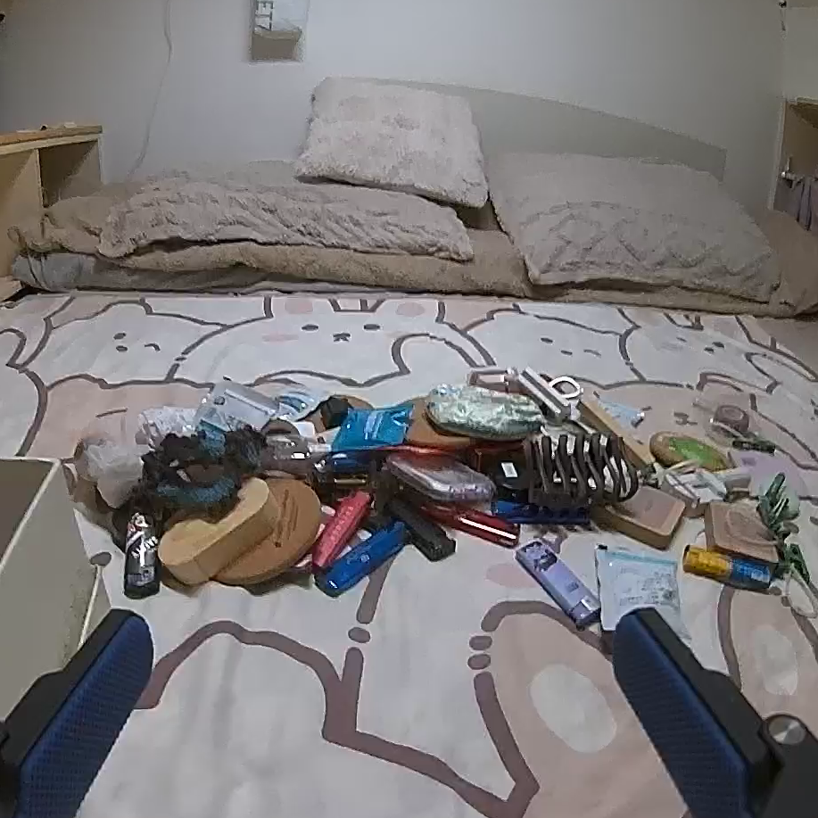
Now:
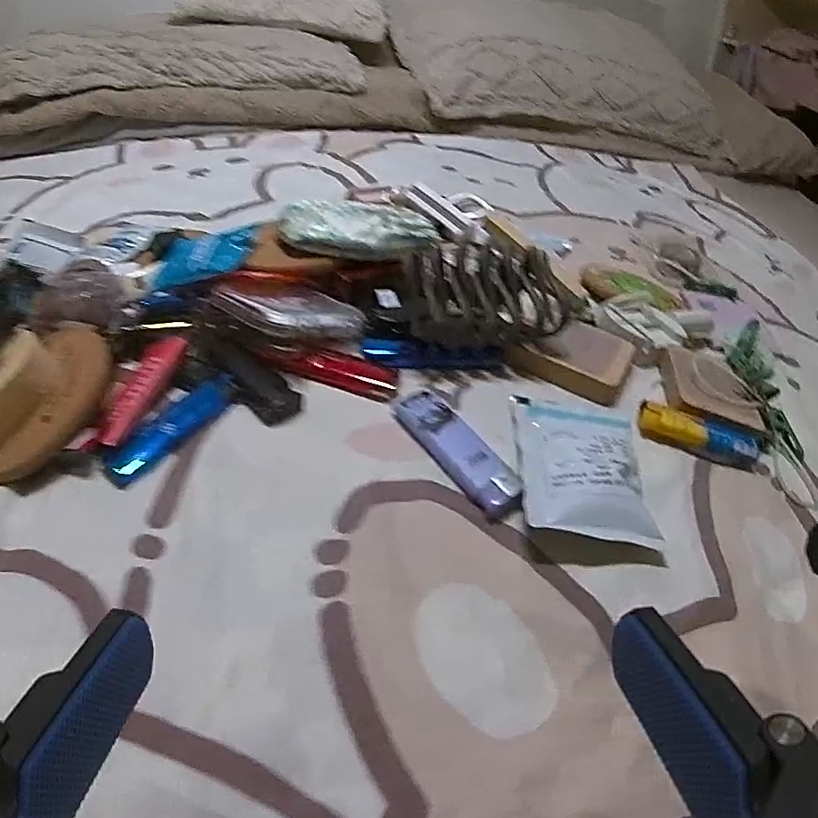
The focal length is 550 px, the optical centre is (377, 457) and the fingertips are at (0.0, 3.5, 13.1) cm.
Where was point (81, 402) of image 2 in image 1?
[304, 535]
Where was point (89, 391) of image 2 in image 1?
[308, 528]
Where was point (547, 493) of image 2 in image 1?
[616, 609]
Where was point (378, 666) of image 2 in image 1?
[510, 710]
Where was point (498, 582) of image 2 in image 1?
[582, 665]
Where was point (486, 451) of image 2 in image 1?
[577, 582]
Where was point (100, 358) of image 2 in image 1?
[314, 505]
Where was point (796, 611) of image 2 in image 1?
[788, 688]
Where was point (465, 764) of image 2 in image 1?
[561, 766]
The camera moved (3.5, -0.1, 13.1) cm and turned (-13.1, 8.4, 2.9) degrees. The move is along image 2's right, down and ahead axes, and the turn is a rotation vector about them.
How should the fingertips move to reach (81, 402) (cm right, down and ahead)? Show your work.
Same point in image 1: (304, 535)
Lens distortion: too large to triangulate
Estimated depth ≈ 22.6 cm
Right of the camera ≈ -13.6 cm
Down from the camera ≈ -2.5 cm
From the fingertips = (right, down, depth) − fingertips = (-13.6, -2.5, 22.6) − (0.0, 3.5, 13.1) = (-13.6, -6.0, 9.5) cm
Between the fingers? no
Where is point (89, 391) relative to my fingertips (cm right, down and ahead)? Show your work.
Same point in image 1: (308, 528)
Lens distortion: too large to triangulate
Estimated depth ≈ 23.0 cm
Right of the camera ≈ -13.4 cm
Down from the camera ≈ -3.1 cm
From the fingertips = (right, down, depth) − fingertips = (-13.4, -3.1, 23.0) − (0.0, 3.5, 13.1) = (-13.4, -6.6, 9.9) cm
Between the fingers? no
